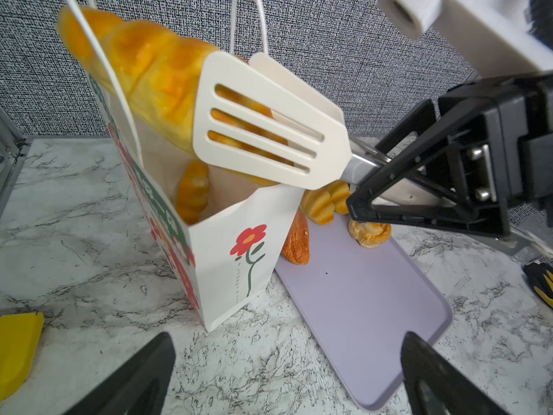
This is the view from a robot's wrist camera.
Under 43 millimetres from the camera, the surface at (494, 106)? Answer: Nope
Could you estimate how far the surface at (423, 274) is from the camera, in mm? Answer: 460 millimetres
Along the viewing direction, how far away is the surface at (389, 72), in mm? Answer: 644 millimetres
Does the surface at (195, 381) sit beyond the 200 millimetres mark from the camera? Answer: Yep
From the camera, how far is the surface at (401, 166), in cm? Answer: 13.1 centimetres
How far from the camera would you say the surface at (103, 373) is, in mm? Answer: 300 millimetres
